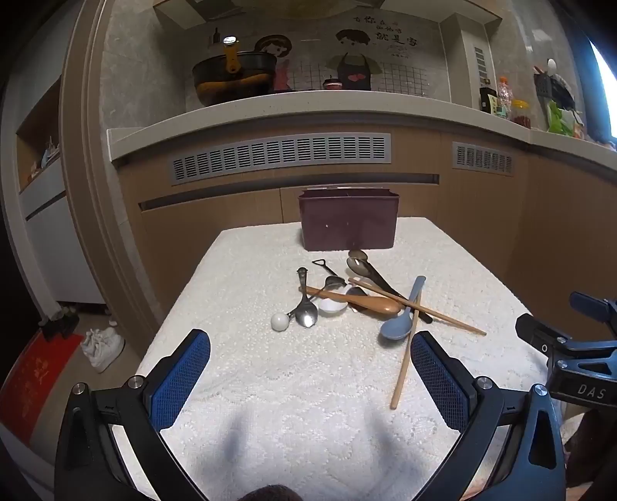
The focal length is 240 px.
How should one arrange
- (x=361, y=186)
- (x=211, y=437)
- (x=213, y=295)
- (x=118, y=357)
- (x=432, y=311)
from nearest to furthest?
(x=211, y=437) → (x=432, y=311) → (x=213, y=295) → (x=361, y=186) → (x=118, y=357)

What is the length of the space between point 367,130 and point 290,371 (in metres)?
0.54

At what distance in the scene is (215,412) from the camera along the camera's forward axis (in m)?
0.17

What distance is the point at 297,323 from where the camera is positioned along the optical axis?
0.28 m

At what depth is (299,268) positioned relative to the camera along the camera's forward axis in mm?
391

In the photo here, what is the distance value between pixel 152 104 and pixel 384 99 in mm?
837

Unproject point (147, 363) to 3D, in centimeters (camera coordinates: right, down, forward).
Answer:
(-19.6, 12.5, 21.9)

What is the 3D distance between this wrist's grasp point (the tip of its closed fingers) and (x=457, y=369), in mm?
83

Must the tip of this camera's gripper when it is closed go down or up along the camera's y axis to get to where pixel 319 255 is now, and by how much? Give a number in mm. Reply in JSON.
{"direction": "up", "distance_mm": 44}

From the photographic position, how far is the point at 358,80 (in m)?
0.87

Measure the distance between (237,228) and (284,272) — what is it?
27.0 cm

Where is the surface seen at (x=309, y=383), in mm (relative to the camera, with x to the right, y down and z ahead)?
(0, 118, 206)

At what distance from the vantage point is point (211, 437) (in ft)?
0.50

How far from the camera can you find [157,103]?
65.0 centimetres

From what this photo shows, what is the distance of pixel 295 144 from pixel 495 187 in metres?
0.64

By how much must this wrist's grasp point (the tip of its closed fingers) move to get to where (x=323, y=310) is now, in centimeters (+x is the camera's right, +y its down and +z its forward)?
(1.8, 2.9, 16.6)

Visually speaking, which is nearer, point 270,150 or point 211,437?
point 211,437

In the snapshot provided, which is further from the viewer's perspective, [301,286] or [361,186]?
[361,186]

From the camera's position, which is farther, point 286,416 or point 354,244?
point 354,244

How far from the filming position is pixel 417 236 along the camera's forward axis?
1.597ft

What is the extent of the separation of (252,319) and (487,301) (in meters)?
0.34

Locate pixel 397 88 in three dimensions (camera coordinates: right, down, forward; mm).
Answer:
(431, -845, 879)

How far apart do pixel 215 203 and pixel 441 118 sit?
64.1 centimetres

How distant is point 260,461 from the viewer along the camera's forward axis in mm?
135

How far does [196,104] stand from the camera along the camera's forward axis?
895mm

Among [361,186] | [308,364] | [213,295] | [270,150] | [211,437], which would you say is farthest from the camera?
[361,186]

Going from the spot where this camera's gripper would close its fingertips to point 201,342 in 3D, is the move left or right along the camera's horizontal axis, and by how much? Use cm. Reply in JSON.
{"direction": "left", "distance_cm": 5.0}
